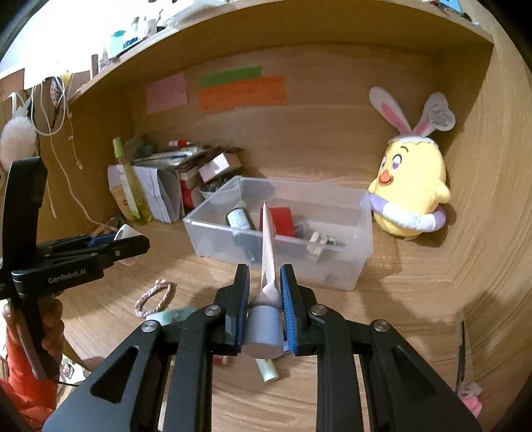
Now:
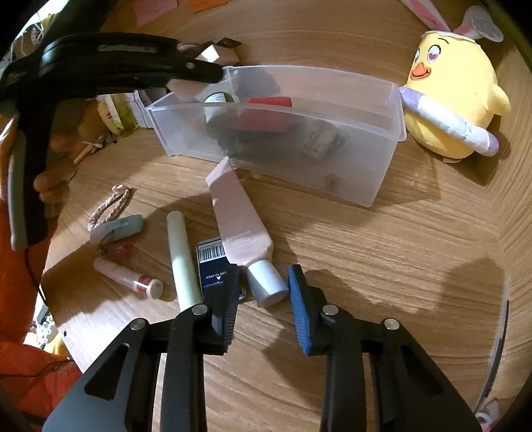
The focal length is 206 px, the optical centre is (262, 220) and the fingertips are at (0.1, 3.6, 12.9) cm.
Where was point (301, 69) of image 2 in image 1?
[298, 183]
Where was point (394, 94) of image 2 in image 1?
[366, 203]
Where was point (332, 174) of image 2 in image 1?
[328, 274]
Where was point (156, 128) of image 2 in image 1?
[189, 233]
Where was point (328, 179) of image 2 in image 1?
[325, 276]
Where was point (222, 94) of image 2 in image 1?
[242, 211]
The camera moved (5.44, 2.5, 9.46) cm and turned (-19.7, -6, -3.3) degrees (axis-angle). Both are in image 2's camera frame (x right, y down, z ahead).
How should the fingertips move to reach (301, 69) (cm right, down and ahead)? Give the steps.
In image 1: (298, 183)
Lens distortion: too large to triangulate
Estimated depth ~ 21.6 cm
Right of the camera ~ 5.2 cm
Down from the camera ~ -20.1 cm
From the fingertips = (right, down, depth) - fingertips = (5.2, -20.1, 21.6) - (0.1, 3.6, 12.9) = (5.1, -23.7, 8.7) cm
Would closing now pinch that exact spot? no
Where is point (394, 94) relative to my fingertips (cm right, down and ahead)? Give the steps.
In image 1: (366, 203)
Lens distortion: too large to triangulate
Estimated depth ~ 16.5 cm
Right of the camera ~ 15.1 cm
Down from the camera ~ -14.4 cm
From the fingertips = (right, down, depth) - fingertips = (15.1, -14.4, 16.5) - (0.1, 3.6, 12.9) = (15.0, -18.0, 3.6) cm
Would closing now pinch that exact spot? no
